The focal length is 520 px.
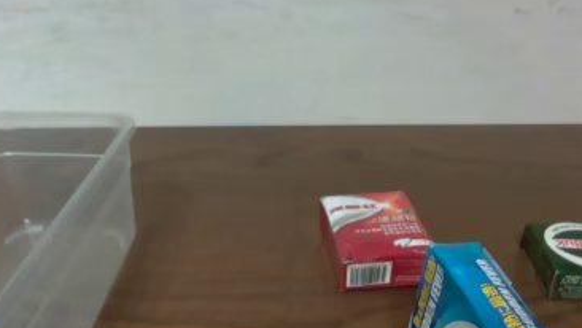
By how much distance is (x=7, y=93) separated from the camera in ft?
1.89

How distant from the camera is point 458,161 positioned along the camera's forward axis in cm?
54.2

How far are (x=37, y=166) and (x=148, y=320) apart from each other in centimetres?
15.5

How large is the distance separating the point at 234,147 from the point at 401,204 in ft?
0.73

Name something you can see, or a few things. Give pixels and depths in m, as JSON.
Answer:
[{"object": "red box", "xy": [372, 241], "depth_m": 0.358}]

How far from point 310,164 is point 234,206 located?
0.351ft

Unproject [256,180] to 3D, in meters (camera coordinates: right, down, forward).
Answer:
(-0.034, 0.016, 0.496)

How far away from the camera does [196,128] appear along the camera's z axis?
0.60m

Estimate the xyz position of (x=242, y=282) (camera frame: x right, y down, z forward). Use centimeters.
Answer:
(-3.5, 8.5, 36.4)

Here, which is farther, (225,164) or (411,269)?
(225,164)

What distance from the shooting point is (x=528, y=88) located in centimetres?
60.0

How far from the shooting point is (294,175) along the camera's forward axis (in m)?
0.51

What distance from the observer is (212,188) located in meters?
0.48

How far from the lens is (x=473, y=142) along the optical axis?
582mm

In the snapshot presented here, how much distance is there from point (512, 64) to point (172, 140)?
15.05 inches

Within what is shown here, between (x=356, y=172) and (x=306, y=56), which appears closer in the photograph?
(x=356, y=172)

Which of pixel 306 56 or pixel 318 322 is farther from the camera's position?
pixel 306 56

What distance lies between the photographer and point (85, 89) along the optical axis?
579 millimetres
